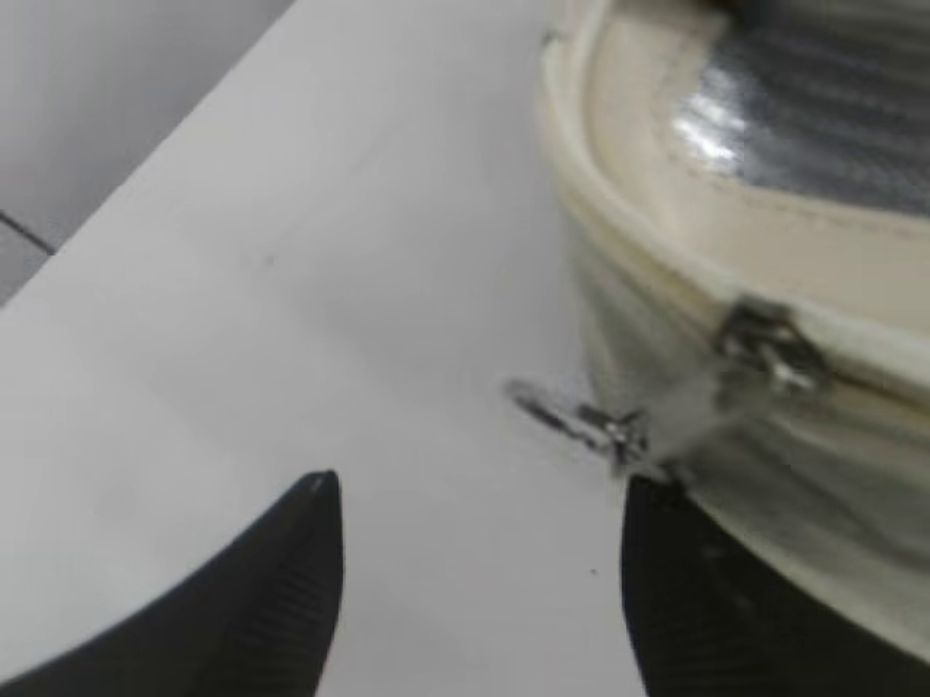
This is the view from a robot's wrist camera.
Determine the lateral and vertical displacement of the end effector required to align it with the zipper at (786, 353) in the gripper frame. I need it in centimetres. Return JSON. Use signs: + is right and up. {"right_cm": 3.4, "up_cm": 4.3}
